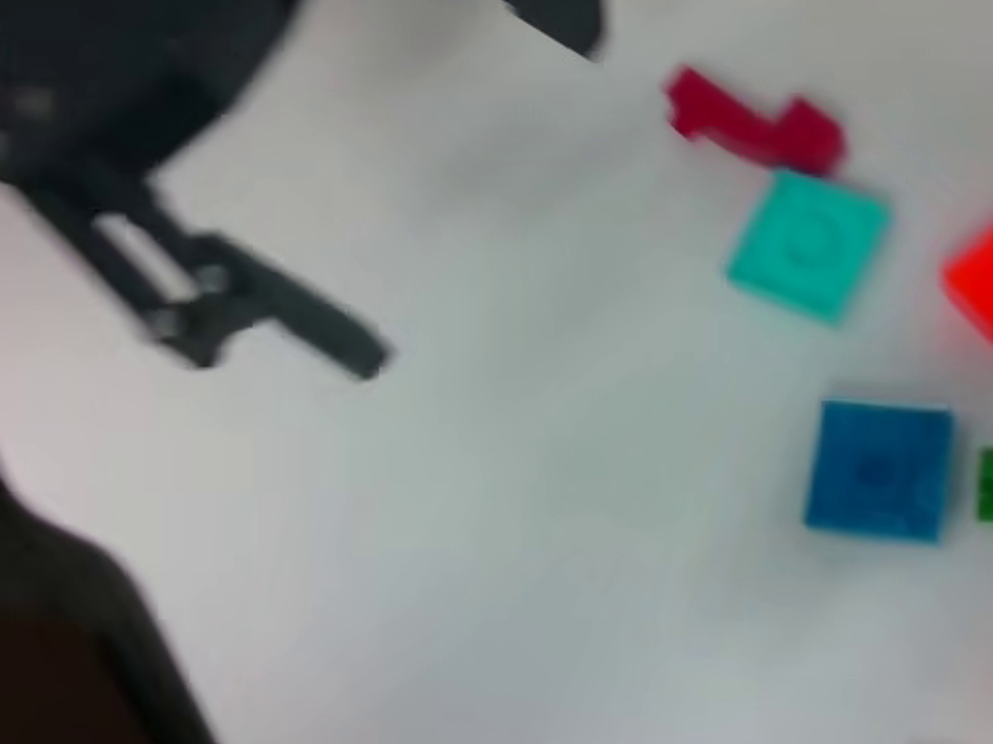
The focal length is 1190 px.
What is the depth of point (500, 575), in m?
0.32
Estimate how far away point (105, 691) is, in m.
0.34
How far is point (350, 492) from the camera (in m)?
0.34
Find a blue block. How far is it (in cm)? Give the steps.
Pixel: (883, 456)
Edges: (816, 464), (948, 477)
Size in the image = sqrt((948 - 816)**2 + (477 - 464)**2) = 133 px
Real size ~ 3.1 cm
Distance from the camera = focal length * real size / size in the image = 1190 * 3.1 / 133 = 27.7 cm
